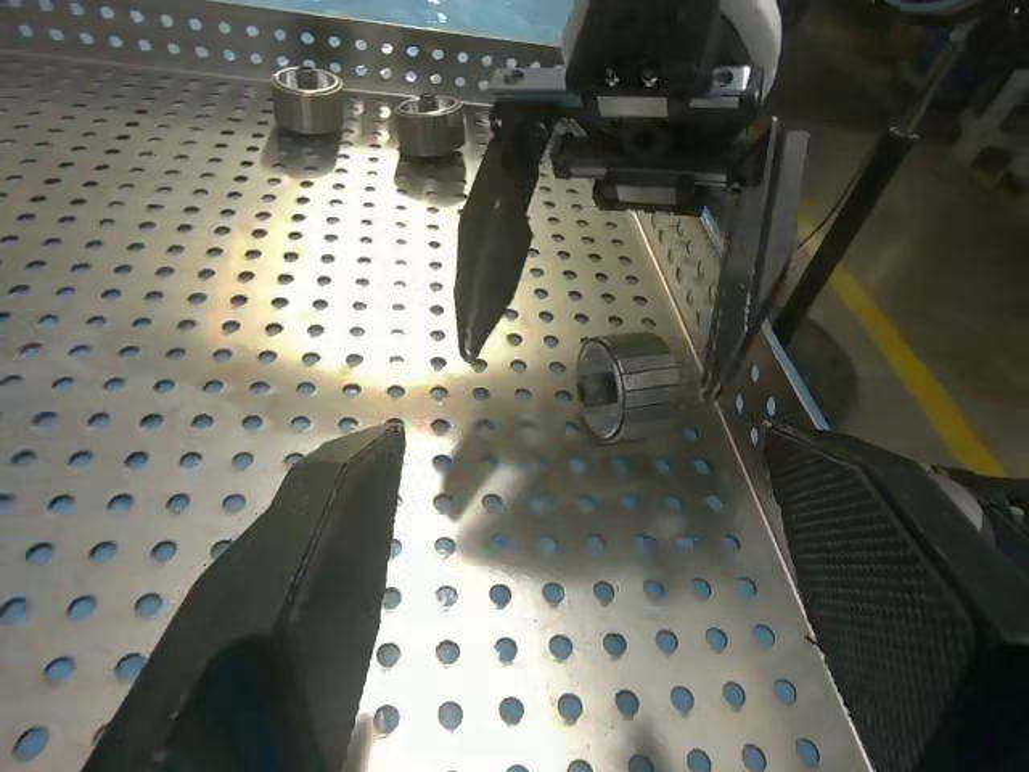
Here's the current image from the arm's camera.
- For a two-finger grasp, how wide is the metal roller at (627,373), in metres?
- approx. 0.036 metres
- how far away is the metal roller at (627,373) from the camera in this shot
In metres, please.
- approx. 0.212 metres
